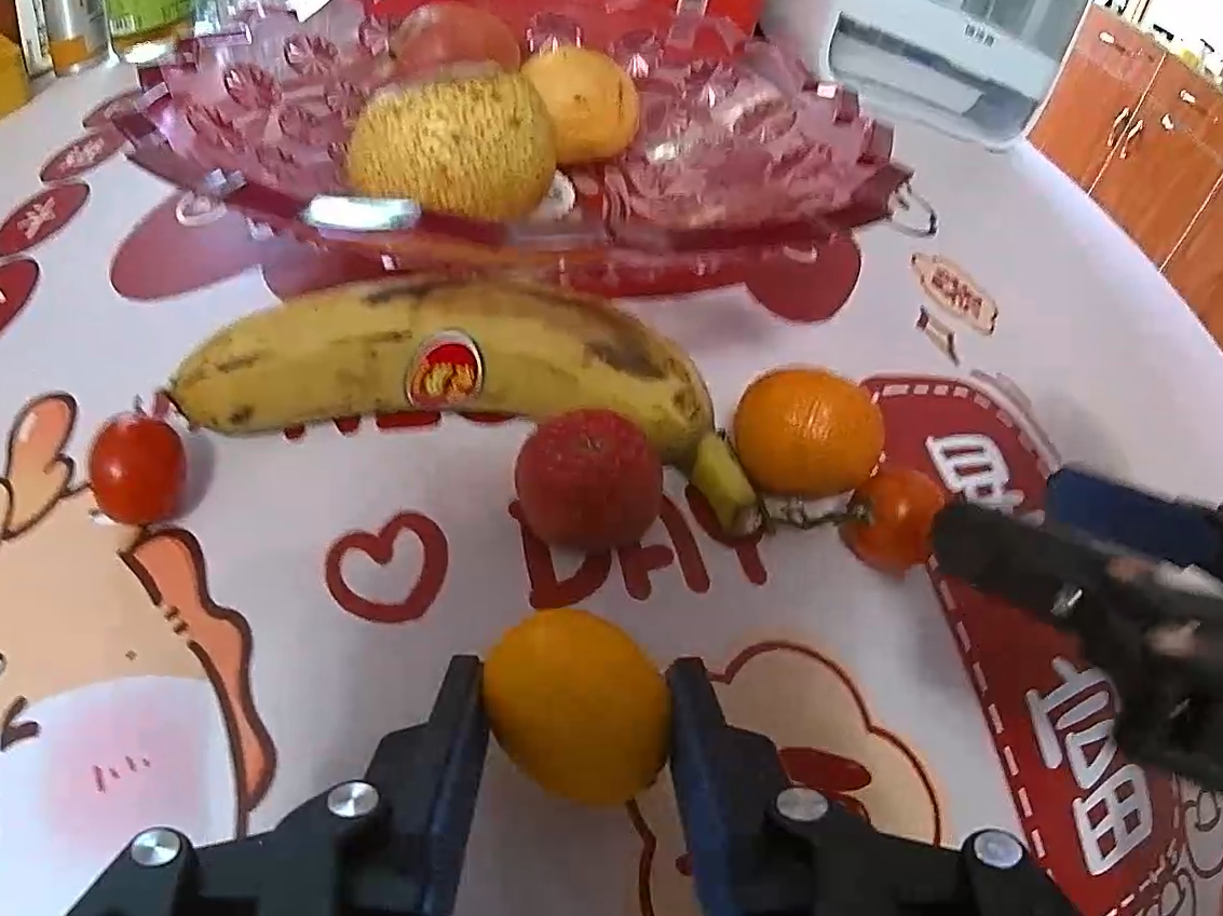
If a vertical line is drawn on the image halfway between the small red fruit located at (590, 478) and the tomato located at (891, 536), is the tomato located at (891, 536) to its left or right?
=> right
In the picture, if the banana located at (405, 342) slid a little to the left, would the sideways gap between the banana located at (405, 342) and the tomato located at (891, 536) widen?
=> yes
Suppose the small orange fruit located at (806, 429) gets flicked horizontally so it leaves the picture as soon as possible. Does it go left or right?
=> right
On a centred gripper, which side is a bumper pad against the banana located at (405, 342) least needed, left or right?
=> right
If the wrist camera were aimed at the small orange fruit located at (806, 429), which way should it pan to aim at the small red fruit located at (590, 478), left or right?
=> left
